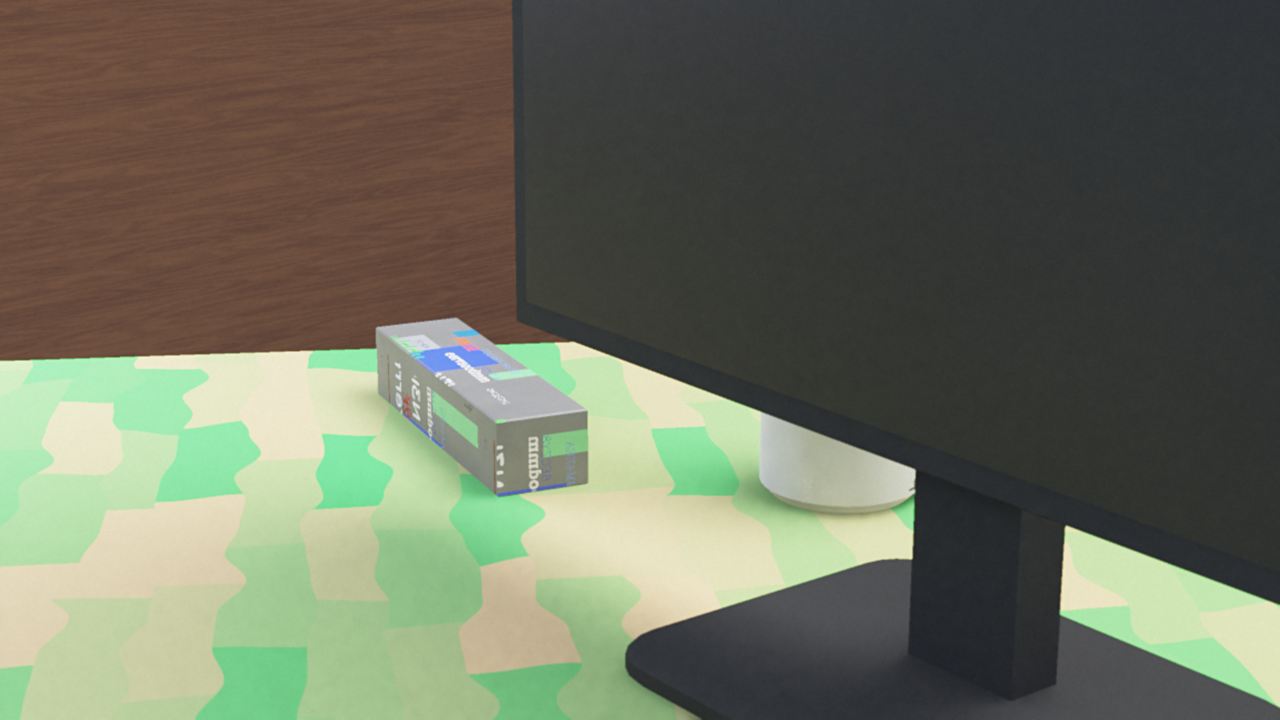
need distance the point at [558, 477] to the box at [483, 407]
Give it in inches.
2.0 inches

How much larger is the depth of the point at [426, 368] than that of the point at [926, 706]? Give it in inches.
12.6 inches

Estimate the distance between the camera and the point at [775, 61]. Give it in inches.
33.6 inches

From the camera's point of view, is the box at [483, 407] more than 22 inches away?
yes

